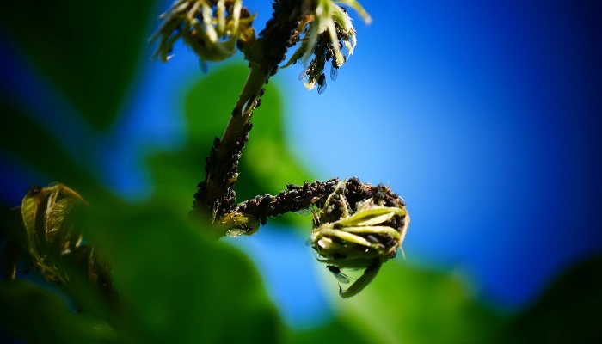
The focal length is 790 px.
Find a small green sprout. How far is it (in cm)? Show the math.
Location: (358, 236)
Endpoints: (318, 260), (404, 207)
Size in the image = sqrt((404 - 318)^2 + (260 - 207)^2) = 101 px
Physical size ≈ 2.0 cm
Distance from the camera = focal length * physical size / size in the image = 790 * 2.0 / 101 = 15.6 cm
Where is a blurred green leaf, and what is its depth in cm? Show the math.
Location: (181, 279)
Endpoints: (89, 219), (277, 341)
Size in the image = sqrt((277 - 89)^2 + (341 - 219)^2) = 224 px
Physical size ≈ 4.0 cm
Distance from the camera = focal length * physical size / size in the image = 790 * 4.0 / 224 = 14.1 cm
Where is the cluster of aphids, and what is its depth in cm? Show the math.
Location: (288, 199)
Endpoints: (238, 211), (338, 182)
Size in the image = sqrt((338 - 238)^2 + (211 - 182)^2) = 104 px
Physical size ≈ 2.1 cm
Distance from the camera = focal length * physical size / size in the image = 790 * 2.1 / 104 = 16.0 cm
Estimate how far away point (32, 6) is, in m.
0.13
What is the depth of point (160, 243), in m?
0.13
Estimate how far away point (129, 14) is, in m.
0.14
